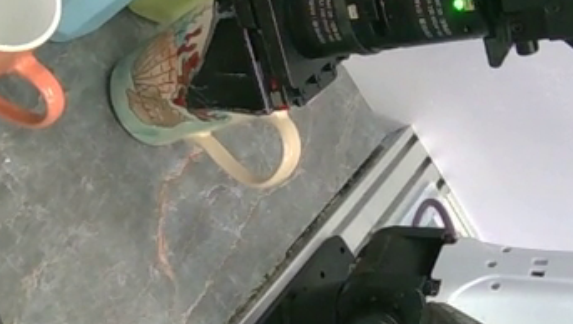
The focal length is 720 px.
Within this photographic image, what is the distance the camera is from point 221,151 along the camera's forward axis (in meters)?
0.58

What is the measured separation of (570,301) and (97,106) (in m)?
0.35

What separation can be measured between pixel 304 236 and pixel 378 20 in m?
0.31

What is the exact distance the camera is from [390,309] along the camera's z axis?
0.49 m

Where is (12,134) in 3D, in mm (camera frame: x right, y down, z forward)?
(-186, -19, 477)

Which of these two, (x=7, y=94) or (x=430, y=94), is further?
(x=430, y=94)

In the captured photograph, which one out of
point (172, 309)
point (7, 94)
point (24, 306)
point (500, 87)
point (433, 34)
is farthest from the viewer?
point (500, 87)

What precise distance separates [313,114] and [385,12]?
0.35 m

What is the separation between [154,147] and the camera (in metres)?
0.56

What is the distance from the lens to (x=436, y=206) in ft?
2.68

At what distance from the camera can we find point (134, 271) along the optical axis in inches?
20.06

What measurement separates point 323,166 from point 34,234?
315 millimetres

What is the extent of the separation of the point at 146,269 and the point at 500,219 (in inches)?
18.34

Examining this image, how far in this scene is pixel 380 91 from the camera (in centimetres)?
81.6

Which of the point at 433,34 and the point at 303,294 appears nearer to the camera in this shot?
the point at 433,34

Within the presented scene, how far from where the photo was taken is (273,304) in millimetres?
588

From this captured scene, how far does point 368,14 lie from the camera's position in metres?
0.37

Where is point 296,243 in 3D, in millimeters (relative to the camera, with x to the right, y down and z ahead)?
(8, 73, 641)

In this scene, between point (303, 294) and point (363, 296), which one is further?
point (303, 294)

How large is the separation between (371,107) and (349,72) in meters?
0.05

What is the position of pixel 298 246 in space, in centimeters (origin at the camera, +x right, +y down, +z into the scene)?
(0.9, 7.5, 64.0)

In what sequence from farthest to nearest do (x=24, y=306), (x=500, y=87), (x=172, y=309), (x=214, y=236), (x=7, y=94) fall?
1. (x=500, y=87)
2. (x=214, y=236)
3. (x=172, y=309)
4. (x=7, y=94)
5. (x=24, y=306)

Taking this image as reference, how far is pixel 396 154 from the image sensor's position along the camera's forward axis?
0.79 meters
